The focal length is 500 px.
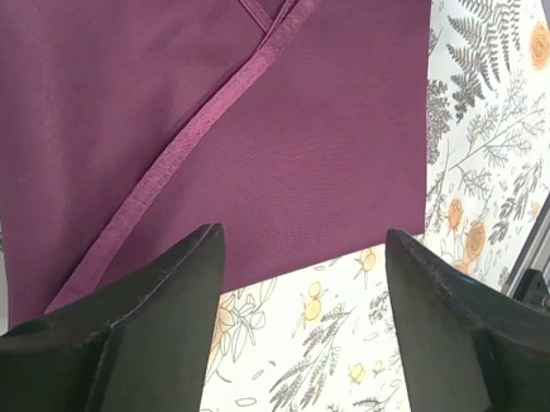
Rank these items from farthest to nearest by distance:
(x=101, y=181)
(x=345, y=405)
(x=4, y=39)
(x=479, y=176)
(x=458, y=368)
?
(x=479, y=176)
(x=345, y=405)
(x=101, y=181)
(x=4, y=39)
(x=458, y=368)

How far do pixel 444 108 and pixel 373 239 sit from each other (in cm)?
11.2

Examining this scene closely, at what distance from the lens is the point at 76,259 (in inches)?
6.63

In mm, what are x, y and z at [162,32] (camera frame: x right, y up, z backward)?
(-42, 65, -184)

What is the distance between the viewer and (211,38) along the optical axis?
0.198 m

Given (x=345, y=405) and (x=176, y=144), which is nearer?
(x=176, y=144)

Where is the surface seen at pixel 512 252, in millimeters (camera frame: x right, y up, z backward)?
(200, -39, -407)

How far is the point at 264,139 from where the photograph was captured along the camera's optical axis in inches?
8.69

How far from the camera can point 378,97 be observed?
26.3 cm

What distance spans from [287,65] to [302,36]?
1.7 cm

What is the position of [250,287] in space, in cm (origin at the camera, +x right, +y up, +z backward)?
(-1.1, -3.8, -23.6)

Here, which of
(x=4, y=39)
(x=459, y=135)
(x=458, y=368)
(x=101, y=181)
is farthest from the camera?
(x=459, y=135)

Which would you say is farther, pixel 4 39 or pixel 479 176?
pixel 479 176

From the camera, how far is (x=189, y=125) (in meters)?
0.196

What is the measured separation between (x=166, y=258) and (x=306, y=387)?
18.0 cm

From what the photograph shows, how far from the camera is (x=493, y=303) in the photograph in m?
0.087

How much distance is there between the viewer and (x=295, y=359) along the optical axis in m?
0.261

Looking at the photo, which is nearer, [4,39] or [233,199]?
[4,39]

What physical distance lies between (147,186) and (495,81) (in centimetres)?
27.9

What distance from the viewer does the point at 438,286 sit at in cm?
9.6

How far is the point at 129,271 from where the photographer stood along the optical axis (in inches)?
7.18

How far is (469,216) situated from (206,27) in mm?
245

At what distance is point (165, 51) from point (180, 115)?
0.025 m
